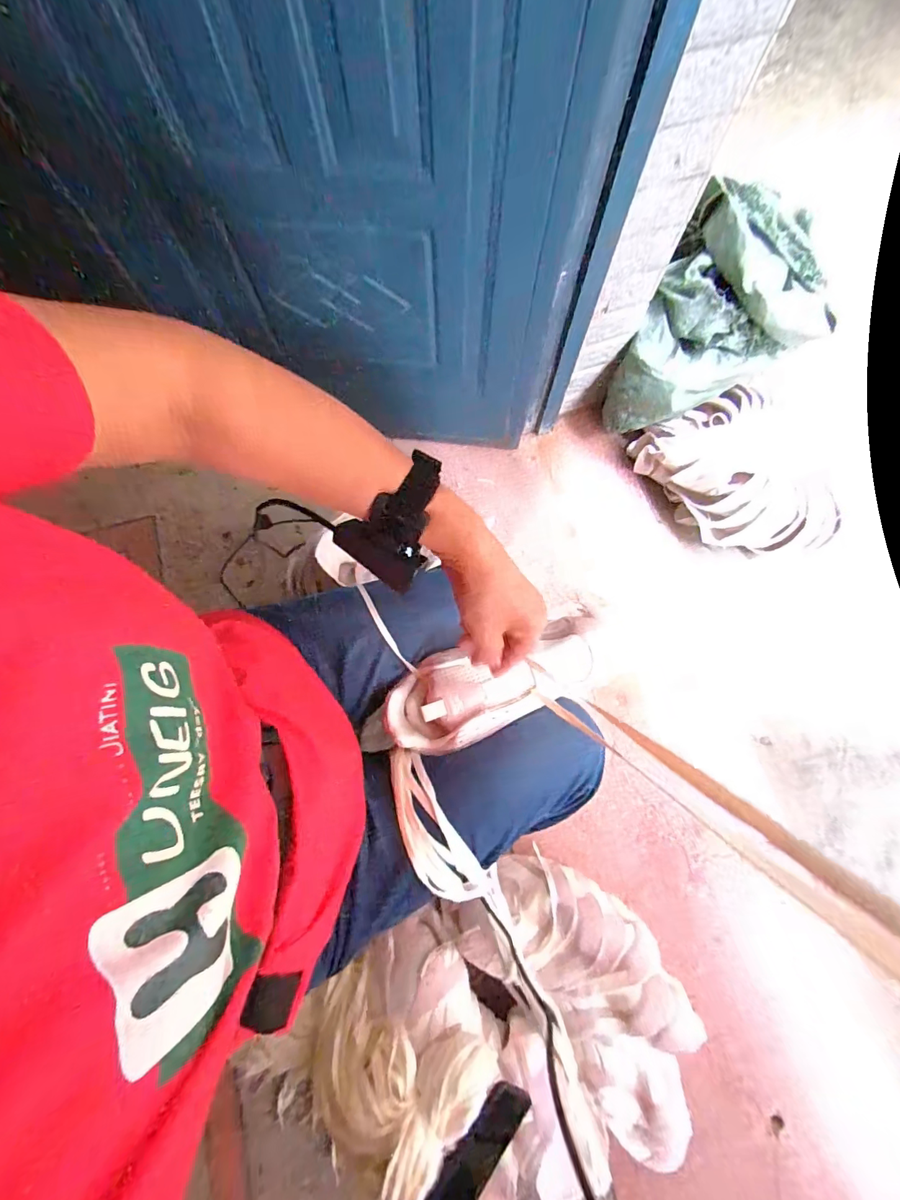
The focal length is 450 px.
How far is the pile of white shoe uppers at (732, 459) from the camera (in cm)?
96.1
